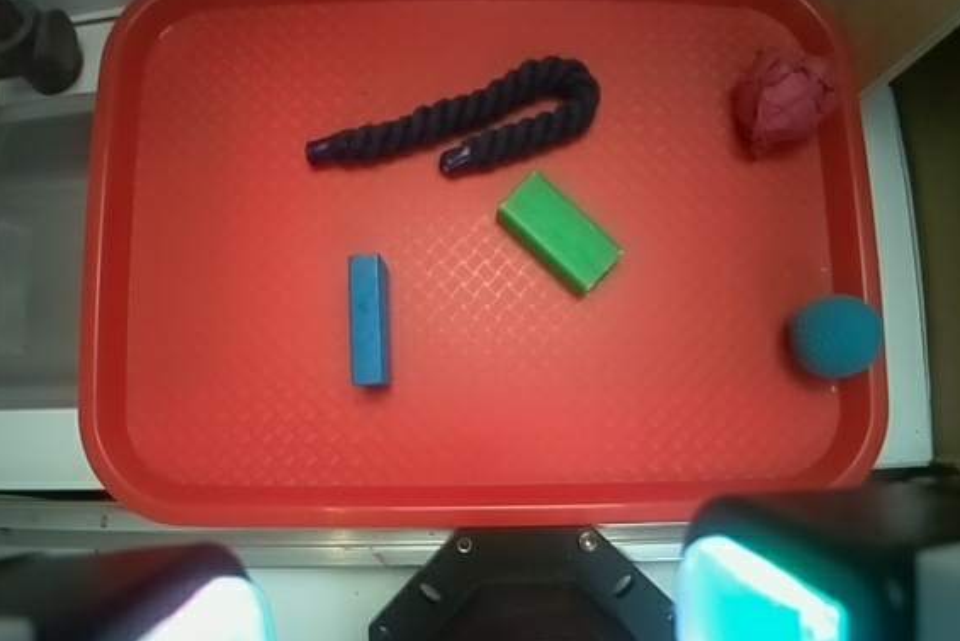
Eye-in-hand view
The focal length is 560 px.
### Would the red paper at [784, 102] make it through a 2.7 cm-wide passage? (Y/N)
N

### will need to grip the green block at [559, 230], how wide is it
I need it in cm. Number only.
3.2

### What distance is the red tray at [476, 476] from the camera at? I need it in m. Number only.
0.284

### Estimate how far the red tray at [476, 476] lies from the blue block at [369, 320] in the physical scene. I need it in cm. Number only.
9.4

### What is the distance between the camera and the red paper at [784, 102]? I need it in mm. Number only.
267

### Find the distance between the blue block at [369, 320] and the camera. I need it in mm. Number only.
268

